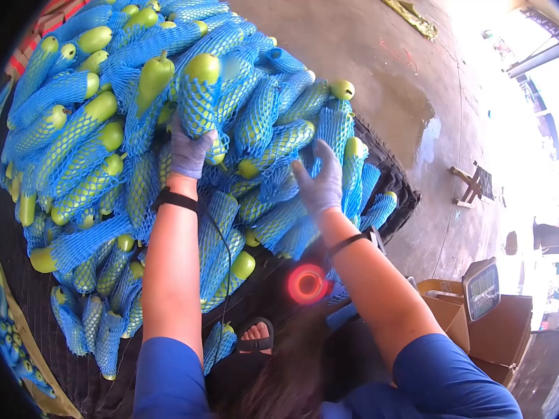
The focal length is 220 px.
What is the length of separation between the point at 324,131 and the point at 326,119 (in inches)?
1.54

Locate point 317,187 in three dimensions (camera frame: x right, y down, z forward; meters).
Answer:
(0.068, -0.040, 0.381)

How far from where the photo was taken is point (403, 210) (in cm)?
76.0

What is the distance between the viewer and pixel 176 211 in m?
0.333

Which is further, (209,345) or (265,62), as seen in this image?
(265,62)

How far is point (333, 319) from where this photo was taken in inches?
23.73

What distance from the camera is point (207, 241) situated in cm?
45.0

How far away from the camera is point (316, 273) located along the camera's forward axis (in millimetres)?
595

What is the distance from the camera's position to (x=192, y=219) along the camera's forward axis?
36.8 cm

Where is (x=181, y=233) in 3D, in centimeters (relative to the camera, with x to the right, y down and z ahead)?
(-16.5, 3.9, 33.1)

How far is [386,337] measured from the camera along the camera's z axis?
0.248 m

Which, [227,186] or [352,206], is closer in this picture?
[227,186]

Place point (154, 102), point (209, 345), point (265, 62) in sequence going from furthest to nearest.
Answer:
point (265, 62)
point (209, 345)
point (154, 102)

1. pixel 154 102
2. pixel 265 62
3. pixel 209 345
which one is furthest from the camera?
pixel 265 62

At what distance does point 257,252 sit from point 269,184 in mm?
247

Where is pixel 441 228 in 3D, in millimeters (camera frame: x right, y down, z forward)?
(801, 91, 843)

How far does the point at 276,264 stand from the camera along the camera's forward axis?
629 mm

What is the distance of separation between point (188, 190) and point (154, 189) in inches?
5.12

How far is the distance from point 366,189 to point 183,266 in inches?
24.89

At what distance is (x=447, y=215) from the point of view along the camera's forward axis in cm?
86.9

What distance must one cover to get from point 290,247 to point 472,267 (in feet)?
2.041

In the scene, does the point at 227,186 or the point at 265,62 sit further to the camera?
the point at 265,62

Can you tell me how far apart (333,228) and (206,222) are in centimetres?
27.2
